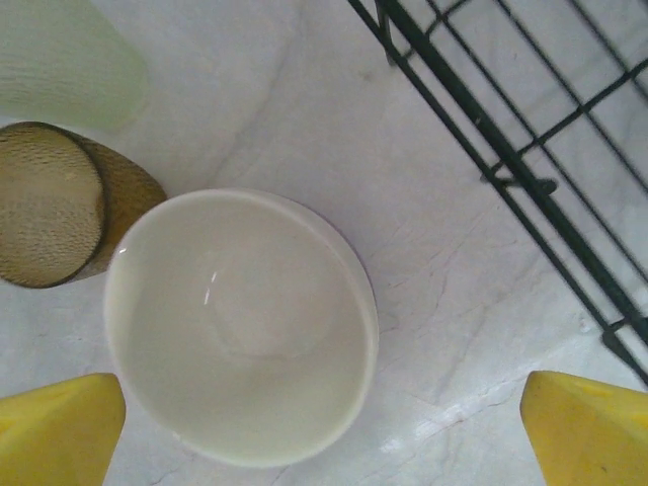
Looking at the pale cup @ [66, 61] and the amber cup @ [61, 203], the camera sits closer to the pale cup.
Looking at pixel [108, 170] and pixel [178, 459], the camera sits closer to pixel [108, 170].
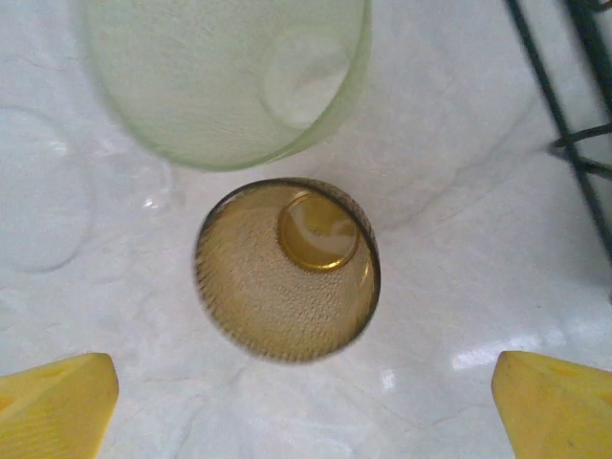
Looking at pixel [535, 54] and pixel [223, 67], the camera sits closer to pixel [535, 54].
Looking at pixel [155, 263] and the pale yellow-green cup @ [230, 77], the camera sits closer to the pale yellow-green cup @ [230, 77].
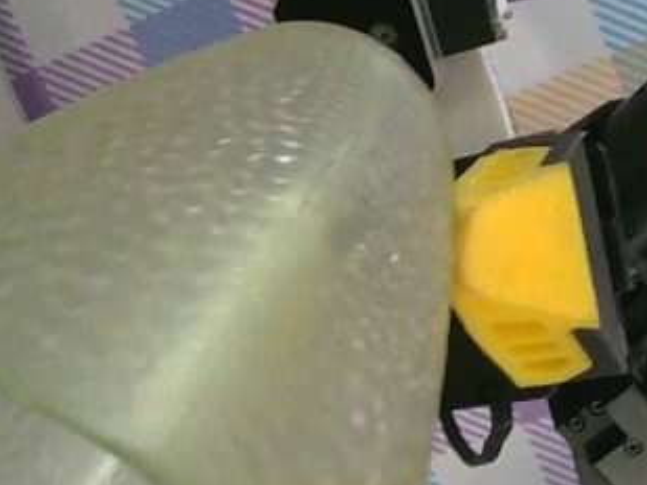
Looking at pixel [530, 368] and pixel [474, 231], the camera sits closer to pixel [474, 231].
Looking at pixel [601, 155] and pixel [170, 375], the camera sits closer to pixel [170, 375].
